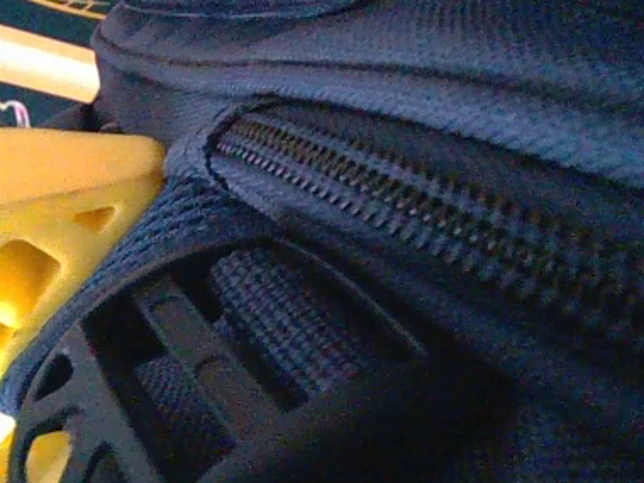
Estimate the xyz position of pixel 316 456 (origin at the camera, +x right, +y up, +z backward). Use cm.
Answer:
(-0.1, -2.0, -6.3)

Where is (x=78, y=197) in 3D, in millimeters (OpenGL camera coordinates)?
(-39, 7, -106)

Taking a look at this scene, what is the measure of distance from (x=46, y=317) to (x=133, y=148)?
0.110ft

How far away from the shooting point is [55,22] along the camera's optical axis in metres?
0.52

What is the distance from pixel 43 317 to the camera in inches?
4.26

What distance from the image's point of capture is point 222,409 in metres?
0.07

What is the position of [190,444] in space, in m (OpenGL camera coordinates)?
(-0.013, -0.020, -0.067)

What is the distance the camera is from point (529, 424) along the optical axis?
6.5 cm

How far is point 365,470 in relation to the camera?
0.212ft

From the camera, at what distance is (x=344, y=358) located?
0.228 feet

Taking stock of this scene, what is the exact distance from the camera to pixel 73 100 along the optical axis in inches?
21.28

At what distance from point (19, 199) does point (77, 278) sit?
16 millimetres

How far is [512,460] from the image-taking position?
0.06 meters

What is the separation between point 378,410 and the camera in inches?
2.56

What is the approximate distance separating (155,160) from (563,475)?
0.08 m
